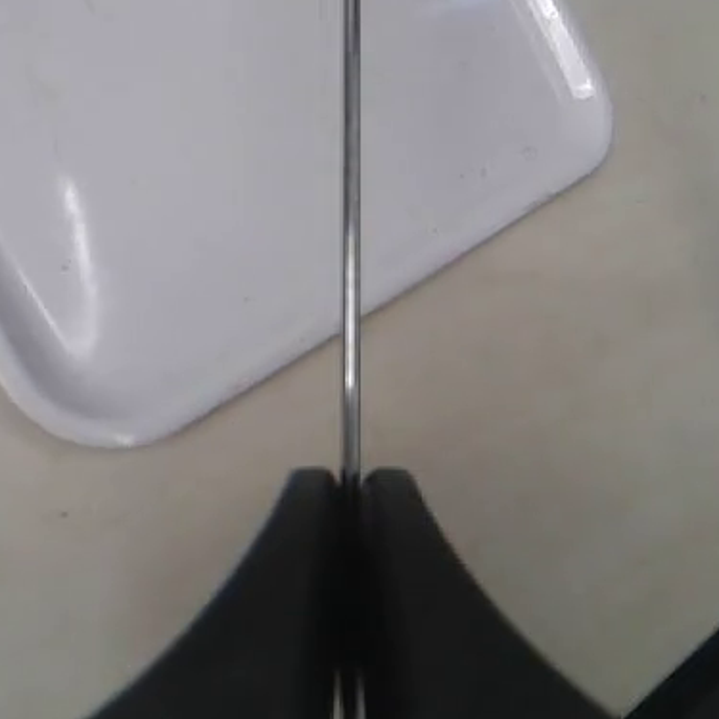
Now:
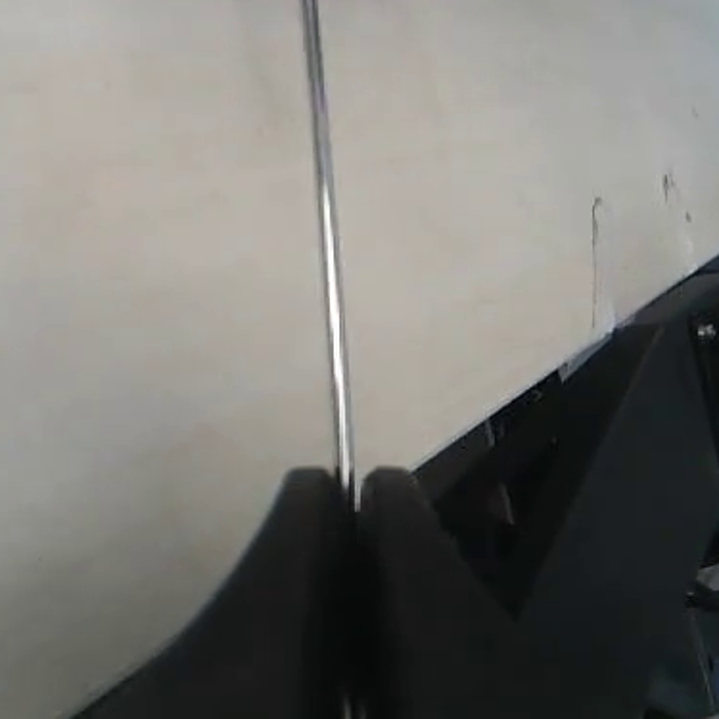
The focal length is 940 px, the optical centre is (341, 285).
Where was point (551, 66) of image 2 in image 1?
[708, 267]
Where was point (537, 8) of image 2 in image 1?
[687, 209]
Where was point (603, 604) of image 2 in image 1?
out of view
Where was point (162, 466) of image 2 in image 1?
out of view
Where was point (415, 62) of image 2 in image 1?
[536, 329]
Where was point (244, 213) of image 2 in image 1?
hidden
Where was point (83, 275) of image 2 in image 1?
hidden
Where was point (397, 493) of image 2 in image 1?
on the gripper
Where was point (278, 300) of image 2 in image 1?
hidden
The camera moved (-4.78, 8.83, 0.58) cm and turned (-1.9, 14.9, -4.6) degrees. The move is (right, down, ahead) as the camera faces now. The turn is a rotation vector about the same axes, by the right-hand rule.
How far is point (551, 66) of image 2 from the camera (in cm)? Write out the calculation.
In image 1: (708, 267)
Lens distortion: small
Without the rotation = (708, 267) rotated by (1.9, -14.9, 4.6) degrees = (449, 256)
Disparity in y = 256 - 66 = 190 px
Pixels from centre = 256 - 285 = -29 px
Depth = (focal length * move down - pixels from centre * move ahead) / disparity = (940 * 8.83 - (-29) * 0.58) / 190 = (8300.2 - (-16.82)) / 190 = 8317.02 / 190 = 43.8 cm
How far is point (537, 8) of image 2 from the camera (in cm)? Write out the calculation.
In image 1: (687, 209)
Lens distortion: small
Without the rotation = (687, 209) rotated by (1.9, -14.9, 4.6) degrees = (435, 200)
Disparity in y = 200 - 8 = 192 px
Pixels from centre = 200 - 285 = -85 px
Depth = (focal length * move down - pixels from centre * move ahead) / disparity = (940 * 8.83 - (-85) * 0.58) / 192 = (8300.2 - (-49.3)) / 192 = 8349.5 / 192 = 43.5 cm
